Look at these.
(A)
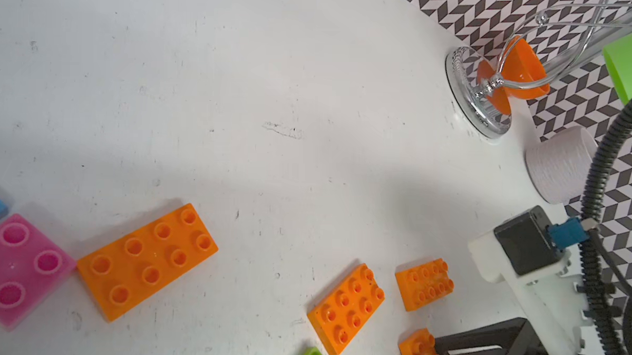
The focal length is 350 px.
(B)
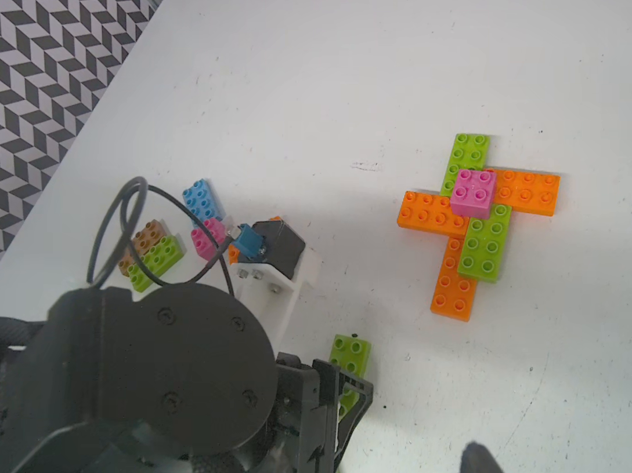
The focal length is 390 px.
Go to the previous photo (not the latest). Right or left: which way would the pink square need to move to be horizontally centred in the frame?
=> right
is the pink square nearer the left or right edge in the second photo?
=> right
